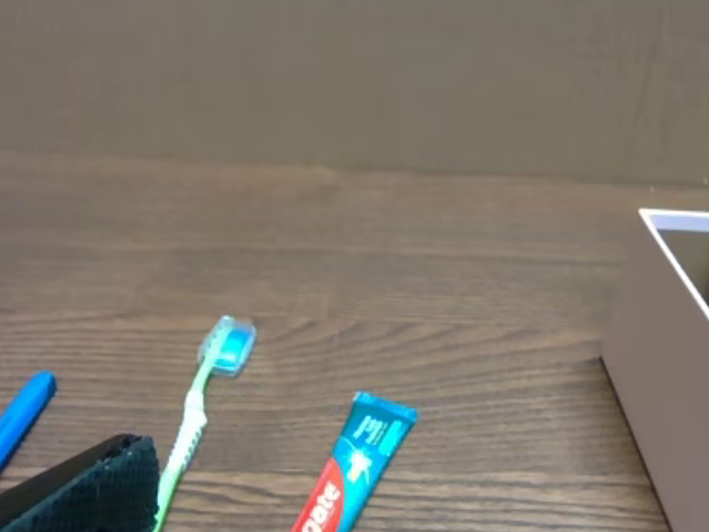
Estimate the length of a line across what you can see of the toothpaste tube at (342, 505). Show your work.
Physical size ≈ 2.2 cm
Endpoints: (313, 490), (359, 514)
Size in the image = sqrt((359 - 313)^2 + (514 - 490)^2) = 52 px
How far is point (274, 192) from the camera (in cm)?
55.3
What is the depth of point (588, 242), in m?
0.516
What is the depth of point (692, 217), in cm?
32.8
